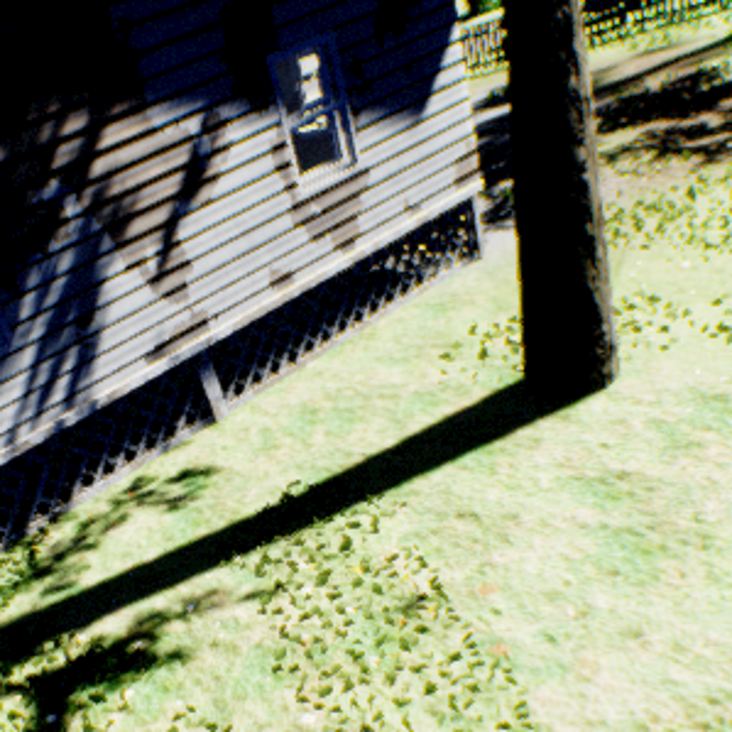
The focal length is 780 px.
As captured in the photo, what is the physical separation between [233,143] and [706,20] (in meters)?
19.6

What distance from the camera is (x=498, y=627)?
5.56 m

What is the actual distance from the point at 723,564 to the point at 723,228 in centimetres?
648

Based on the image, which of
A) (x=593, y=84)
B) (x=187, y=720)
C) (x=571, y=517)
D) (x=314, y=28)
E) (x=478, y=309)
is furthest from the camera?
(x=593, y=84)

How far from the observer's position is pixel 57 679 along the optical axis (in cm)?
585

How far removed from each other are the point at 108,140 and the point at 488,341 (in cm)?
483

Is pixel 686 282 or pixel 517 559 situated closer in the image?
pixel 517 559

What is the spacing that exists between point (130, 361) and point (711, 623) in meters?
6.12

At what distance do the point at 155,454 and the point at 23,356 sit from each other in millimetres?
2049

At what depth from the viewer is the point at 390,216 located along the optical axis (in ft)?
36.4

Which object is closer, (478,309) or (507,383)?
(507,383)

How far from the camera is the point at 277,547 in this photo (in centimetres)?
695

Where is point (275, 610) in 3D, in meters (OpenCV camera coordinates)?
(-0.73, 1.99, 6.09)

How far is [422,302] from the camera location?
37.9ft

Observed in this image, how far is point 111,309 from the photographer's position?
27.5ft

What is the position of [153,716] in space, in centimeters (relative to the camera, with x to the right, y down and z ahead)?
(-156, 259, 530)

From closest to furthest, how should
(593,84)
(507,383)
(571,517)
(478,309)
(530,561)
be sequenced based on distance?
1. (530,561)
2. (571,517)
3. (507,383)
4. (478,309)
5. (593,84)

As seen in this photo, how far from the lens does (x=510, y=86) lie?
7.44 metres

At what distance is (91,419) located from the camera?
8484mm

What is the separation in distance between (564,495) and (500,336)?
3.37 m

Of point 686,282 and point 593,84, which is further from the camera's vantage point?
point 593,84

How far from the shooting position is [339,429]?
873 cm

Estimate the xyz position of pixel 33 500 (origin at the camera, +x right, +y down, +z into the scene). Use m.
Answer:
(-4.02, 1.61, 8.82)
